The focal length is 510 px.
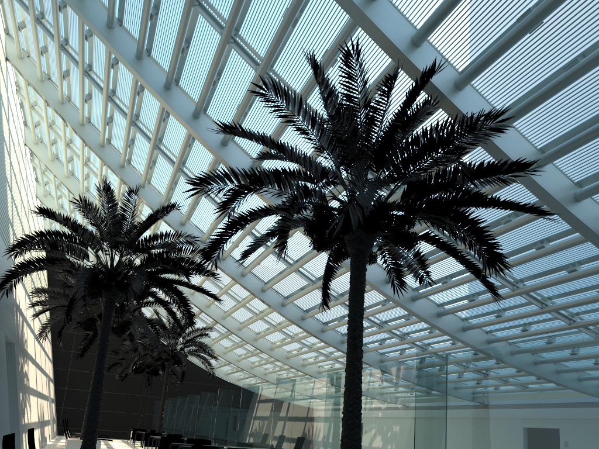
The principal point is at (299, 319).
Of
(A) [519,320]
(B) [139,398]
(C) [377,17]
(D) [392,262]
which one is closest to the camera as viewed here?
(C) [377,17]

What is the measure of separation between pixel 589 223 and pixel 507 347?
419 centimetres

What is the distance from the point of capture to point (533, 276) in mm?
11933

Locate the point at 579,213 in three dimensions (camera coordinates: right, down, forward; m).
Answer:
(4.83, -1.83, 8.79)

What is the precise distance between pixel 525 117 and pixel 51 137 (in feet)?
82.1

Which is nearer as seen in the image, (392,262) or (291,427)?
(392,262)

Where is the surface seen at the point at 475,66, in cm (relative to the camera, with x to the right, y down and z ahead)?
(267, -384, 775)

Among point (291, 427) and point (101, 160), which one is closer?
point (291, 427)

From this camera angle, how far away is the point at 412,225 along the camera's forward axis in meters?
7.30

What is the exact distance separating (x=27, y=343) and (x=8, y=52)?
992 centimetres

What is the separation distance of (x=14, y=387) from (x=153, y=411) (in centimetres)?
2172

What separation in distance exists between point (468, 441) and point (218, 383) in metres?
31.8

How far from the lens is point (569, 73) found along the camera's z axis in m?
7.12

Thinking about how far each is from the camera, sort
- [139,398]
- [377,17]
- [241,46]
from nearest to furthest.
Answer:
[377,17] → [241,46] → [139,398]

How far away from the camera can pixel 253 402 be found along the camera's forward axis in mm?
14784

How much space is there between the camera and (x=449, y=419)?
695 centimetres

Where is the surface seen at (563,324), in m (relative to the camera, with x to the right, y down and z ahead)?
(6.71, 0.12, 12.99)

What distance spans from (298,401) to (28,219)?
16.6 meters

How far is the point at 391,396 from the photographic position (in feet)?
27.4

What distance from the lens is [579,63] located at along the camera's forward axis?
22.8 ft

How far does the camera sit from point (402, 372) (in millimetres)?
8166

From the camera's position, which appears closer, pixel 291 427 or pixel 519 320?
pixel 291 427

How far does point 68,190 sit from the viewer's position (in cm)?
2338
